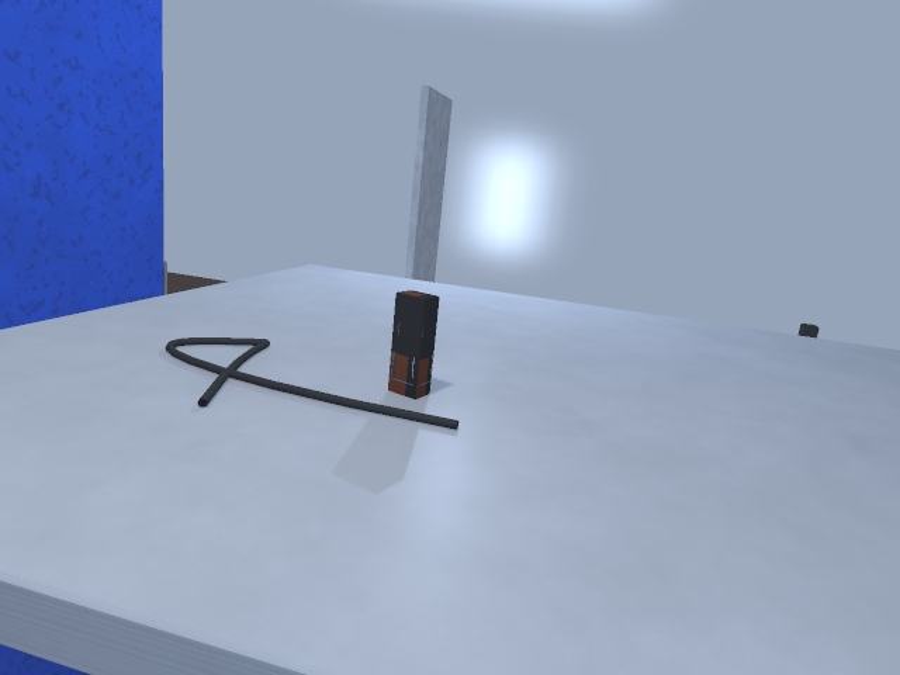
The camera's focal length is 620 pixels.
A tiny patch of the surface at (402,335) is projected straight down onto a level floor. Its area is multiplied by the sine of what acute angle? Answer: 0°.
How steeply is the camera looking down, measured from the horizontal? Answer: 14°.
